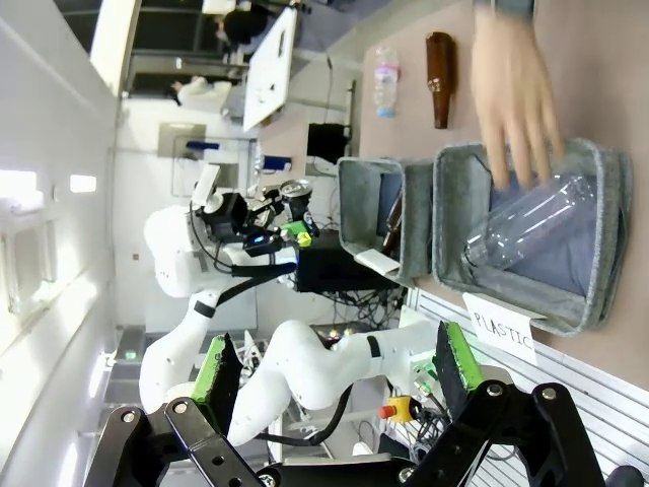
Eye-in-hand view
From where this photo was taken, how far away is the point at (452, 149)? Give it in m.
About 0.519 meters.
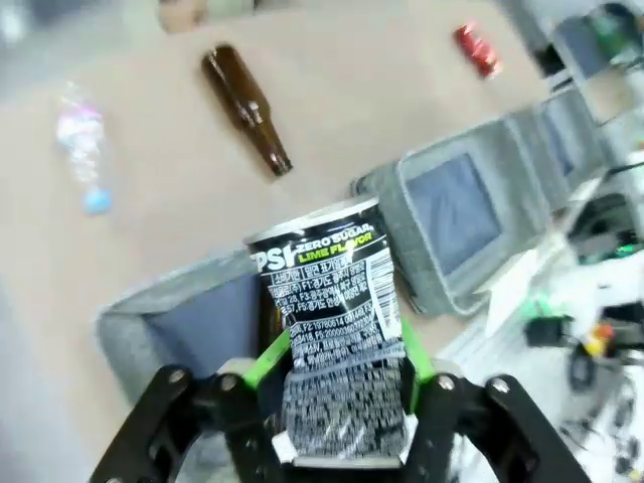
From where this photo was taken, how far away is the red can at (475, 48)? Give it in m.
About 0.635 meters.
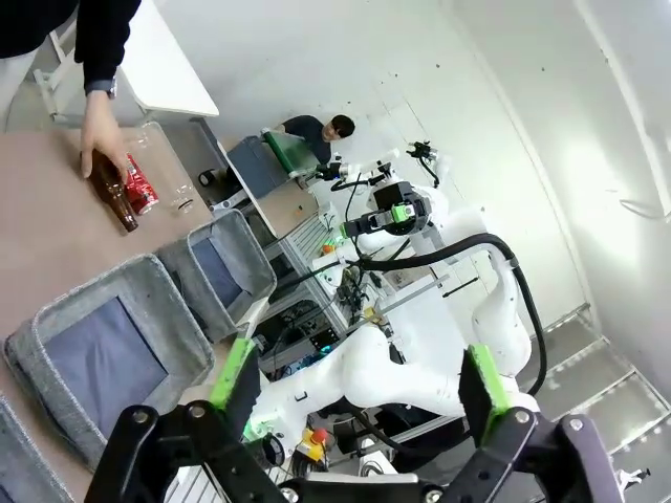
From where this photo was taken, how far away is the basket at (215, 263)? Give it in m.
About 0.895 meters.
